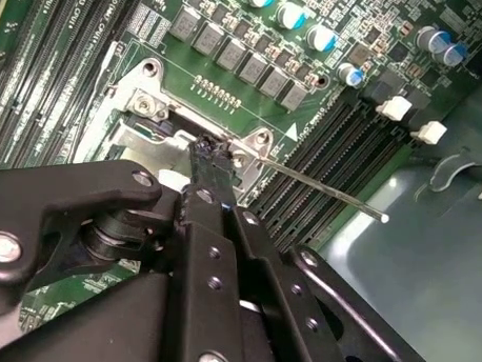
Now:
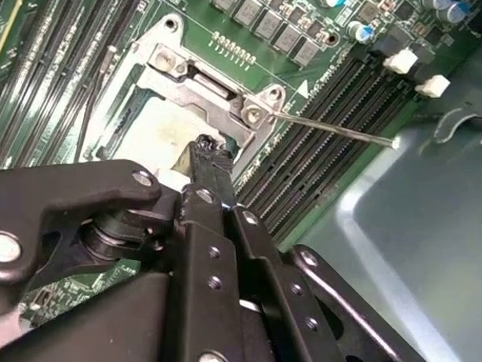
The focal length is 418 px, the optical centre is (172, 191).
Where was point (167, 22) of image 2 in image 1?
[146, 66]
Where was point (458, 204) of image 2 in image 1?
[455, 262]
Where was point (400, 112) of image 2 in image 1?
[394, 156]
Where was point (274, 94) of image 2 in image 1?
[261, 137]
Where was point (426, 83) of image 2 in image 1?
[422, 130]
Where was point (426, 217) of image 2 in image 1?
[422, 272]
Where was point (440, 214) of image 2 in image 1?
[436, 271]
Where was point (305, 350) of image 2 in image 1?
on the gripper
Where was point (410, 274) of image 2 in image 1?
[404, 335]
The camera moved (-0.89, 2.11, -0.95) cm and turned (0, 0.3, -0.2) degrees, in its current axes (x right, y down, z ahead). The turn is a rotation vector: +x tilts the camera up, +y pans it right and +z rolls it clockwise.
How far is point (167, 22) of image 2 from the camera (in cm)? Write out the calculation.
In image 1: (146, 66)
Lens distortion: small
Corrected for the turn = (146, 66) rotated by (0, -0.3, 0.2) degrees = (144, 66)
Disparity in y = 66 - 22 = 44 px
Pixels from centre = 66 - 191 = -125 px
Depth = (focal length × move down - pixels from centre × move ahead) / disparity = (418 × 2.11 - (-125) × (-0.95)) / 44 = (881.98 - 118.75) / 44 = 763.23 / 44 = 17.3 cm
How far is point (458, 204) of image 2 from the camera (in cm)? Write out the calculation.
In image 1: (455, 262)
Lens distortion: small
Corrected for the turn = (455, 262) rotated by (0, -0.3, 0.2) degrees = (452, 263)
Disparity in y = 263 - 204 = 59 px
Pixels from centre = 263 - 191 = 72 px
Depth = (focal length × move down - pixels from centre × move ahead) / disparity = (418 × 2.11 - 72 × (-0.95)) / 59 = (881.98 - (-68.4)) / 59 = 950.38 / 59 = 16.1 cm
